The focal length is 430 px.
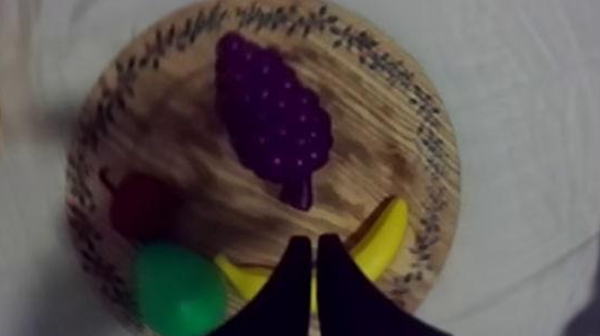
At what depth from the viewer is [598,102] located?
381mm

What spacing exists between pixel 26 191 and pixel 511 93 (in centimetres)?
44.8

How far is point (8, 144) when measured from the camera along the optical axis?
1.003ft

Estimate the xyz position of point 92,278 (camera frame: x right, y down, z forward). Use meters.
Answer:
(-0.169, 0.091, 0.309)

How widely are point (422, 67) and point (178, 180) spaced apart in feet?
0.740

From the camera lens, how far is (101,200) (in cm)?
31.1

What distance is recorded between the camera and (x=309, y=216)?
34.0 centimetres

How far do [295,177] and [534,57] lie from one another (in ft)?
0.900

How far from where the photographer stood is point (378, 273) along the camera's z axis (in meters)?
0.312

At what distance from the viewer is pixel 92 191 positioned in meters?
0.309

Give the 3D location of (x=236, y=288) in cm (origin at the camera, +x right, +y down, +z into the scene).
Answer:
(-4.9, 9.2, 31.5)

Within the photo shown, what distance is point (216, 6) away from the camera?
1.041 feet

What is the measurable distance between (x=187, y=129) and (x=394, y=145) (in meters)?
0.168

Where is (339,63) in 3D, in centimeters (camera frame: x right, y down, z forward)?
(3.2, -8.4, 33.4)

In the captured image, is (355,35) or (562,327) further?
(562,327)

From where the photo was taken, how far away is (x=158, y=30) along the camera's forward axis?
312 mm

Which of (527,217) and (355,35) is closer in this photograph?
(355,35)

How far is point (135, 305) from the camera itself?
31.4 cm

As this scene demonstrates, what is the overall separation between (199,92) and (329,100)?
0.343 feet

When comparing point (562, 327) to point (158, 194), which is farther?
point (562, 327)

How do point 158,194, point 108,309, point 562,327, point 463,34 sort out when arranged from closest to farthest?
1. point 158,194
2. point 108,309
3. point 463,34
4. point 562,327

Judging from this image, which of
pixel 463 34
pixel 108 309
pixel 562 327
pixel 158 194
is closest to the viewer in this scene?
pixel 158 194

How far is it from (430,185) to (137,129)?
0.243 metres
